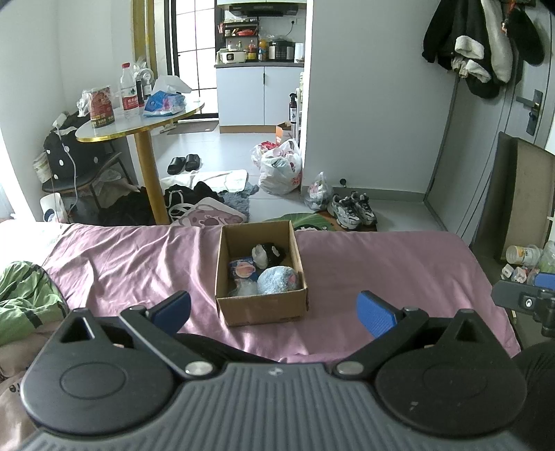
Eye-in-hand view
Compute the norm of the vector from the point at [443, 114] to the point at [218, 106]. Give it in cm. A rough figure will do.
Close to 203 cm.

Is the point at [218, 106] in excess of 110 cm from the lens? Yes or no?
Yes.

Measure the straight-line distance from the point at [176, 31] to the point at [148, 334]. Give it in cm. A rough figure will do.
Roughly 330 cm in a straight line.

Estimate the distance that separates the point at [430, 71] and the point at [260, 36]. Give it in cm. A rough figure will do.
I'd say 186 cm.

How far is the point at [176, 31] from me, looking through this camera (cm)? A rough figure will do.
Estimated at 213 cm.

